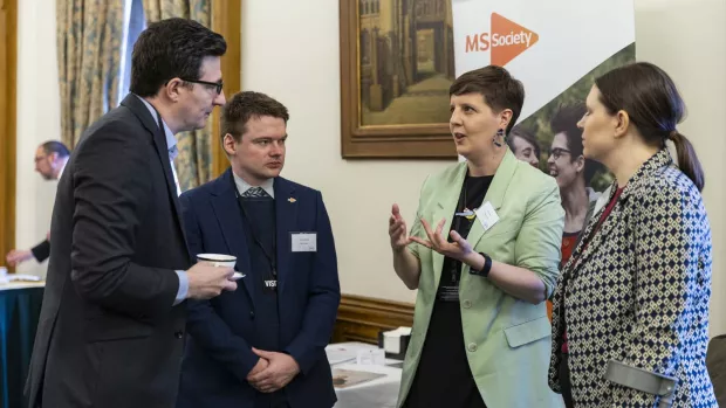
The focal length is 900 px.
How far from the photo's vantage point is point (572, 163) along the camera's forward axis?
3273 millimetres

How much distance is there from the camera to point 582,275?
6.48 feet

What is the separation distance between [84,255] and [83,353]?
239mm

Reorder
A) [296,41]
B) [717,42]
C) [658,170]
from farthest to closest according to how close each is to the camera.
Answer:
[296,41] → [717,42] → [658,170]

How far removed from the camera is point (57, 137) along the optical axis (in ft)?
24.1

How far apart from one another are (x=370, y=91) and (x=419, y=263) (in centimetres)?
196

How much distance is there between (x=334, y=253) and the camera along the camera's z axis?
2.95 m

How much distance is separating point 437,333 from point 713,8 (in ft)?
5.29

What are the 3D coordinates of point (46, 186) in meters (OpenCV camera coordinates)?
(-2.59, -0.14, 7.32)

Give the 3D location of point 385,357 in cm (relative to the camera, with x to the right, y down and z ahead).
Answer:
(10, 66, 385)

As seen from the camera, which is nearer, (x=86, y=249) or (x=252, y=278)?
(x=86, y=249)

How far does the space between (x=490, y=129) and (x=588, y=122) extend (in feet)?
1.78

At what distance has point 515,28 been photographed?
3.42 meters

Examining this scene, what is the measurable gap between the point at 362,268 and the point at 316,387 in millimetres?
1843

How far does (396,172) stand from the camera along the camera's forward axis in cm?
436

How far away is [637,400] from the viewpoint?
5.95 ft

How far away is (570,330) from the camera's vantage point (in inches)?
78.9

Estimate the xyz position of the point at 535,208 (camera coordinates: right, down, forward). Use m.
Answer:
(0.49, 0.01, 2.53)

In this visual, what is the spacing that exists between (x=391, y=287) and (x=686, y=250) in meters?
2.69

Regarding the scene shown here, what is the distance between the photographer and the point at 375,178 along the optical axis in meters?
4.48

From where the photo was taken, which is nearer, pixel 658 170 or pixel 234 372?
pixel 658 170

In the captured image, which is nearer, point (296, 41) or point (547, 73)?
point (547, 73)

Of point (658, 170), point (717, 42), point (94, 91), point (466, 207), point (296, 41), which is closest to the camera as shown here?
point (658, 170)
